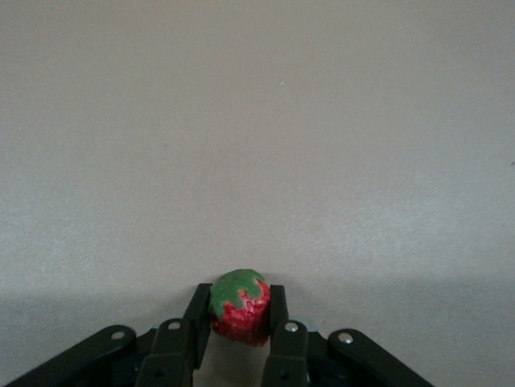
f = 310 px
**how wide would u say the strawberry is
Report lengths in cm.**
That'd be about 2.6 centimetres.

